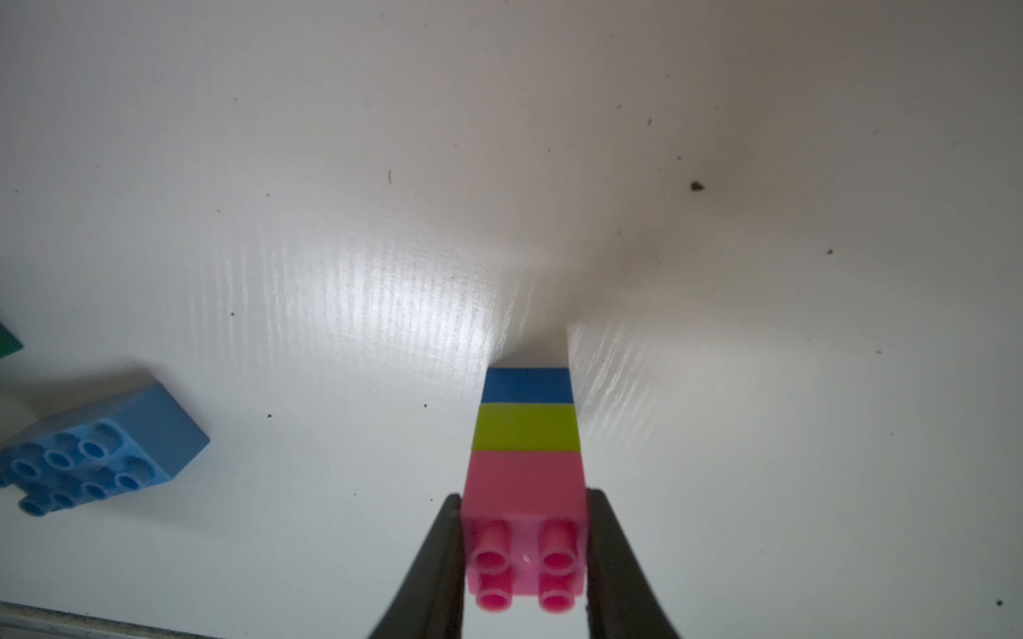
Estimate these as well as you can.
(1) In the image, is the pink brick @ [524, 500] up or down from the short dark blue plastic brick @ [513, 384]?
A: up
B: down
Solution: B
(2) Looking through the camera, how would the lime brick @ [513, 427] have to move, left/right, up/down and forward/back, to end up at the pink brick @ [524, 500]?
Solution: right 0.3 cm; down 1.0 cm; back 2.1 cm
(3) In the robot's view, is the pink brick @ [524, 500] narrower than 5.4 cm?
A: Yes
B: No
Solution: A
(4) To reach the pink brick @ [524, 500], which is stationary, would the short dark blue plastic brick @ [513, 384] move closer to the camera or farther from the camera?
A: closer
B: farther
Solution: A
